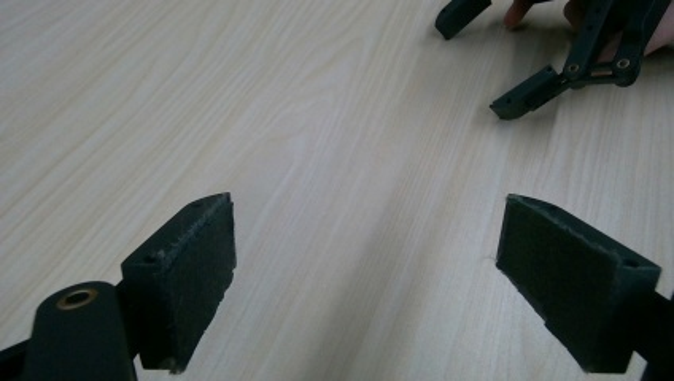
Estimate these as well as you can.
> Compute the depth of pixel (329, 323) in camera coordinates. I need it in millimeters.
176
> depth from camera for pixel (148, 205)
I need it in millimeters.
209
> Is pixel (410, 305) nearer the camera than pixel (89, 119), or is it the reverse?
pixel (410, 305)
